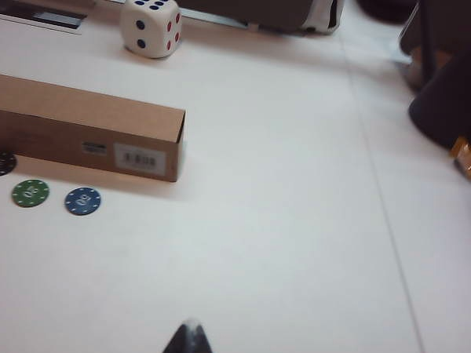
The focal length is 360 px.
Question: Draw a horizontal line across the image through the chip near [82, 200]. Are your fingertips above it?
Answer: no

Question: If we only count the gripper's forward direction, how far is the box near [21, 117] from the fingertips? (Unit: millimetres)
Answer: 308 millimetres

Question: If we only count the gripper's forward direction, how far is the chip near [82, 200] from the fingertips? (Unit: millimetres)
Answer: 272 millimetres

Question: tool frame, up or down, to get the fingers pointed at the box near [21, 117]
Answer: down

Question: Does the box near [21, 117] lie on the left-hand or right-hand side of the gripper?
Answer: left

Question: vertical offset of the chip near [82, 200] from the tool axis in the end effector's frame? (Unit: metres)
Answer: 0.143 metres down

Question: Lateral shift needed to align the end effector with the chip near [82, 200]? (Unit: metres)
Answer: 0.157 metres to the left

